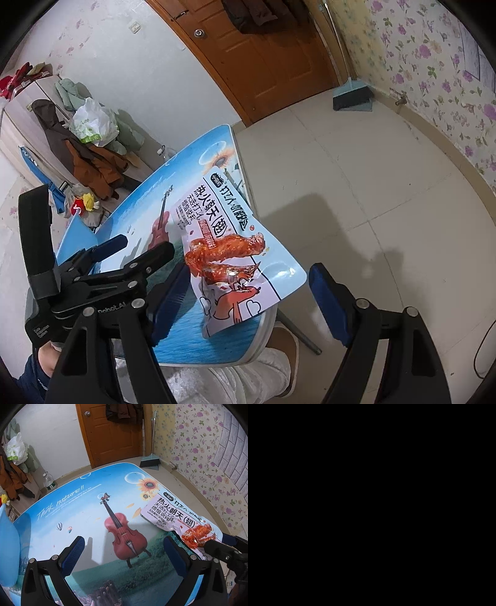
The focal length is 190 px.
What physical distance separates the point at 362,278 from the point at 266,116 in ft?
4.64

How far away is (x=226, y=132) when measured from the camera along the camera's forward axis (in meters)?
0.29

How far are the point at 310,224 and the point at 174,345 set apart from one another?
71.9cm

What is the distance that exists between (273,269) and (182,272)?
55 mm

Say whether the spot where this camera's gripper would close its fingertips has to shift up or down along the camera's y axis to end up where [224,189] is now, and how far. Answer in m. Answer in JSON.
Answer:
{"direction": "up", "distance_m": 0.059}

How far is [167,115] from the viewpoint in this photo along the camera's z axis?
1341 millimetres

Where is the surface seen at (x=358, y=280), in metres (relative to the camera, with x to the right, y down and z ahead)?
(0.371, 0.228, 0.539)

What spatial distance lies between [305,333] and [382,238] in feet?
1.41

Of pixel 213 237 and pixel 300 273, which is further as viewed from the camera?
pixel 213 237

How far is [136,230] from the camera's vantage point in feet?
0.87

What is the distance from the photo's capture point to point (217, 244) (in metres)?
0.14

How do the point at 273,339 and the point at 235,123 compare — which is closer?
the point at 273,339

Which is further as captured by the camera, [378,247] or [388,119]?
[388,119]

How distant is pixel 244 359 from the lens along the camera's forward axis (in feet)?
0.29

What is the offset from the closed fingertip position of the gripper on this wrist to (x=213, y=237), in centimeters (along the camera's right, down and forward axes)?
(-2.9, -1.7, 2.0)

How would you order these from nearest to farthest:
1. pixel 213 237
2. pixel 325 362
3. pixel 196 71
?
pixel 213 237, pixel 325 362, pixel 196 71

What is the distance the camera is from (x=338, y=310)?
0.07 m

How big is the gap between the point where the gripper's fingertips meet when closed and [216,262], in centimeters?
2.5

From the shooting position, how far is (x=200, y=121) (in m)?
1.45

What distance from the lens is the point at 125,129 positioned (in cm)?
112.2

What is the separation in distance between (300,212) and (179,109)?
50.29 inches

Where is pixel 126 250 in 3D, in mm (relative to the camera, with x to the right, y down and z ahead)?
(-193, 59, 250)

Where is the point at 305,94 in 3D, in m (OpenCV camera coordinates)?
(0.476, -0.990, 1.310)

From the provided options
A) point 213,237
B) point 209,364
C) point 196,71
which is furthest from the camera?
point 196,71

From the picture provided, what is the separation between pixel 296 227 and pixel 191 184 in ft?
2.03

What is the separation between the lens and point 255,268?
11.8 cm

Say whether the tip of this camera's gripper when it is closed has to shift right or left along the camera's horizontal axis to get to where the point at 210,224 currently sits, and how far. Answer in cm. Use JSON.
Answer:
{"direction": "left", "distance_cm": 3.3}
